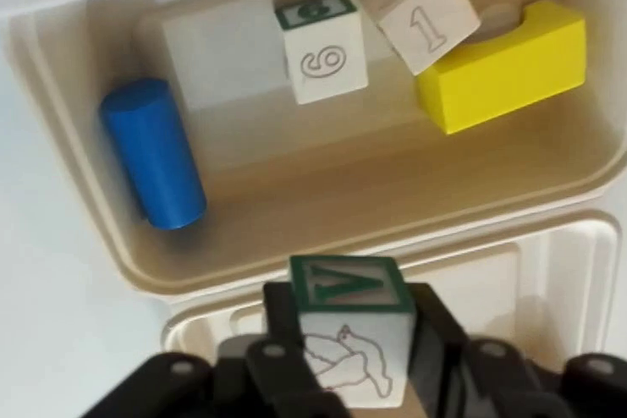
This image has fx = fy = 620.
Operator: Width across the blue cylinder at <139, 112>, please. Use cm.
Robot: 2.8 cm.
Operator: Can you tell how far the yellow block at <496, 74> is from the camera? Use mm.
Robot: 233 mm.
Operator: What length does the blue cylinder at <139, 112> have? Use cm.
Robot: 6.4 cm.
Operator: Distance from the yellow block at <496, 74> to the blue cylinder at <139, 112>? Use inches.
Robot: 5.4 in.
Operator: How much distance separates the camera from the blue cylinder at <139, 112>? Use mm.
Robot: 240 mm.
